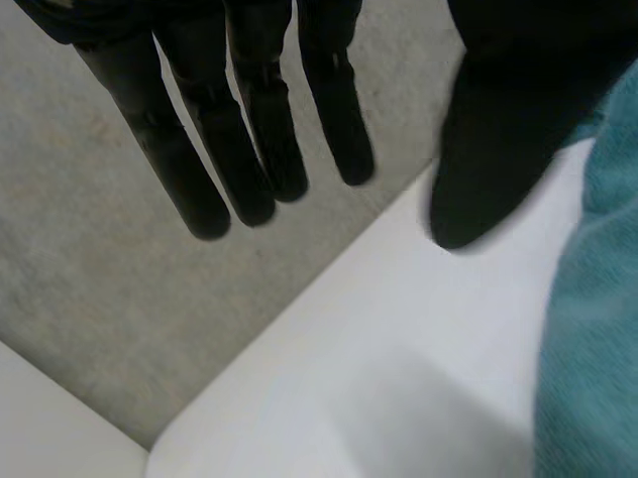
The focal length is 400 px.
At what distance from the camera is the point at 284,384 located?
0.510 metres

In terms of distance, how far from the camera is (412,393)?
0.351 metres

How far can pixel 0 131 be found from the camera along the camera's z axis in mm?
553

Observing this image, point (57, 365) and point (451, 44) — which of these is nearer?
point (57, 365)

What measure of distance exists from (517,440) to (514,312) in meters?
0.125

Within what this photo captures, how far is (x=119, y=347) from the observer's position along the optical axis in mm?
629

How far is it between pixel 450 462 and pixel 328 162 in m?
0.514

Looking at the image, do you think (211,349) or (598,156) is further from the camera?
(211,349)

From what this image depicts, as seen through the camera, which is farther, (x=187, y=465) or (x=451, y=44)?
(x=451, y=44)

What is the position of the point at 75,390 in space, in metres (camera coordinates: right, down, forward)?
(-0.384, 0.239, 0.617)

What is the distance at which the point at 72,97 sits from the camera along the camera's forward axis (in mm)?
571

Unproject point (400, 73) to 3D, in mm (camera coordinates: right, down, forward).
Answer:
(145, -298, 709)

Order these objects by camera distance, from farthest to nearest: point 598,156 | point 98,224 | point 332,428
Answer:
point 98,224
point 332,428
point 598,156

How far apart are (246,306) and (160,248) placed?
0.170 metres

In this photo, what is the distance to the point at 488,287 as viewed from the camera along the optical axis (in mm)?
399

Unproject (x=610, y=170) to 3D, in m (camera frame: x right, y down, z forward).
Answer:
(0.218, -0.051, 0.293)

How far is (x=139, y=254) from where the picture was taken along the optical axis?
62.1 cm

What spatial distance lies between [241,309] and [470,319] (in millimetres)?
408

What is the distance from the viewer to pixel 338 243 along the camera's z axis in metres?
0.710

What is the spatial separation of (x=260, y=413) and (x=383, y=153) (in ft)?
1.557

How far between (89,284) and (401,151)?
56.7cm

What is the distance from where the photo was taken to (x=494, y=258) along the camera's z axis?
42.8cm

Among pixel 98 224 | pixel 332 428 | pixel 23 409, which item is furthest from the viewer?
pixel 98 224
